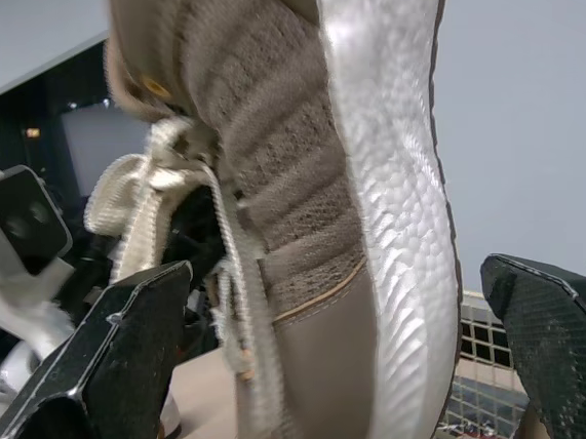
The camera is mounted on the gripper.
Tell me the distance between the camera and the surface at (308,183). Report lengths in meters. Reply in plain English. Answer: The depth is 0.100 meters.
How far is the surface at (172,106) from where the picture was taken? Report lengths in meters. Reply in plain English. Answer: Maybe 0.123 meters.
Please report the distance between the lens and the surface at (75,353). Report lengths in meters. Reply in plain English. Answer: About 0.063 meters from the camera.
Which is the far one, the surface at (293,269) or the surface at (552,293)? Reply in plain English. Answer: My answer is the surface at (293,269).
In terms of distance from the camera, does the surface at (506,293) exceed the surface at (50,430)? Answer: Yes.
How much distance lies between the surface at (308,183) and the surface at (172,106), point to point? Report lengths in meters. Reply in plain English. Answer: Looks like 0.053 meters.
